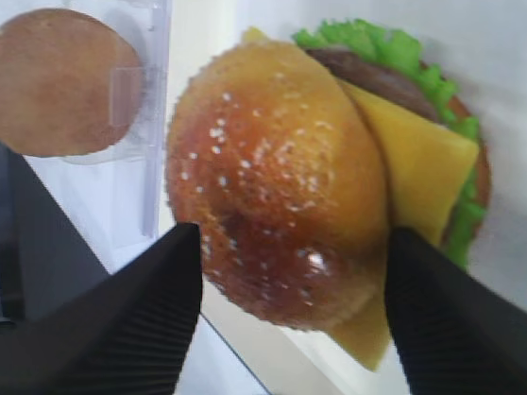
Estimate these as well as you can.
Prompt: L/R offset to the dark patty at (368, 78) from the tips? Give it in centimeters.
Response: right: 2.0 cm

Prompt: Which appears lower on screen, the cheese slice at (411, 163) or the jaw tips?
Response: the jaw tips

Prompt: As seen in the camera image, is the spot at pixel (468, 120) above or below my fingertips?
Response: above

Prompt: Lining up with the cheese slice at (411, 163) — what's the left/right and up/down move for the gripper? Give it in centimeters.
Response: right: 2.9 cm and up: 2.2 cm

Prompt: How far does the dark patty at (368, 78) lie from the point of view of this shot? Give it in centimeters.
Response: 13.1 cm

